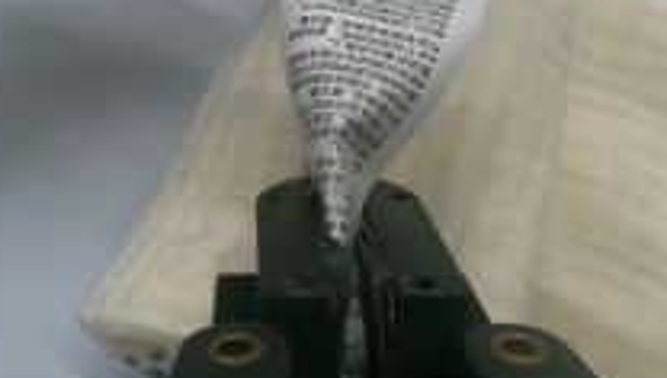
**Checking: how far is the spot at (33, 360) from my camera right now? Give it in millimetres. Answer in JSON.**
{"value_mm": 164}

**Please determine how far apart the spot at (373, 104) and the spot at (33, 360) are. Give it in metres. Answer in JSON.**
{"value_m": 0.113}

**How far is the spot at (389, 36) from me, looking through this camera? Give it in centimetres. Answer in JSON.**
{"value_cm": 10.8}

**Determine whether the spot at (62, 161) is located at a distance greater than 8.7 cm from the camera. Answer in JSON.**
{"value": true}

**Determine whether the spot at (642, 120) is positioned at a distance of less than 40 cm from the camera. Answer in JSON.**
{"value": true}

